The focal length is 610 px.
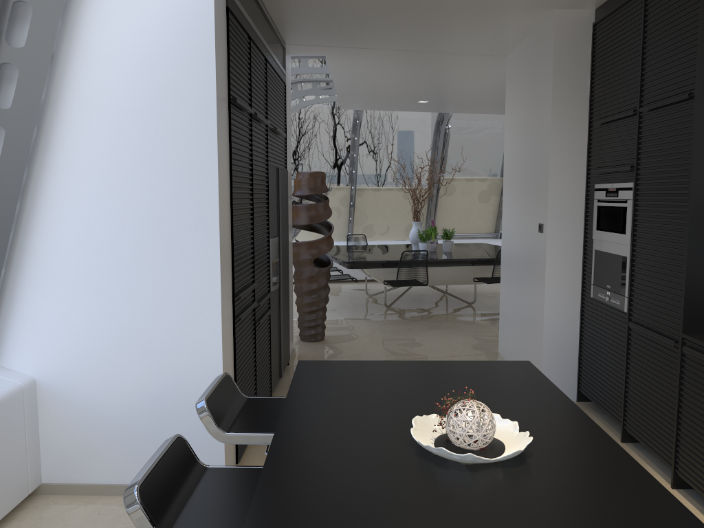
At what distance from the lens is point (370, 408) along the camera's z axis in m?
2.06

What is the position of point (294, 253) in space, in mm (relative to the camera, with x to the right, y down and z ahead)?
(-610, -113, 6478)

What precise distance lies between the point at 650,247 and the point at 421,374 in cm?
191

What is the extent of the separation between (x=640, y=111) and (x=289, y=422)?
2920mm

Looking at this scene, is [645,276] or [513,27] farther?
[513,27]

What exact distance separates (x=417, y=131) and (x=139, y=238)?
8.59 m

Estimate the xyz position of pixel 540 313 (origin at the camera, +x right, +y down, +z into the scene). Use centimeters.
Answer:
(146, 38, 470)

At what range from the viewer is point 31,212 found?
3070 millimetres

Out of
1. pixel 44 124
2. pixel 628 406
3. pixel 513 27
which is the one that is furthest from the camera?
pixel 513 27

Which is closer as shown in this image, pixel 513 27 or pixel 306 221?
pixel 513 27

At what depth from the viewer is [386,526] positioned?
132 centimetres

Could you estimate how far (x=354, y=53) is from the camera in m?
5.72

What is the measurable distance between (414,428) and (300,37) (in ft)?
13.7

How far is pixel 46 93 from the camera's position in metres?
3.00

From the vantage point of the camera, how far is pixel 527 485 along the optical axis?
1.51 metres

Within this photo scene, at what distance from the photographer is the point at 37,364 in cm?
316

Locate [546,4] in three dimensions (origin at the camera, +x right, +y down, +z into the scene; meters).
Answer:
(1.36, -1.81, 4.26)

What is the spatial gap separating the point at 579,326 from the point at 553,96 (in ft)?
5.66

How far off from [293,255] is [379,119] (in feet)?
16.5

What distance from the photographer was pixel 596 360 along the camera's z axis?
4.34 m

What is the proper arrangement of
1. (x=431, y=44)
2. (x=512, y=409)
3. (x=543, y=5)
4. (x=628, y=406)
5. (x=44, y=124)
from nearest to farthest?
1. (x=512, y=409)
2. (x=44, y=124)
3. (x=628, y=406)
4. (x=543, y=5)
5. (x=431, y=44)

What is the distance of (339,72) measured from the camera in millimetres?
6610

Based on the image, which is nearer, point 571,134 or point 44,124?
point 44,124
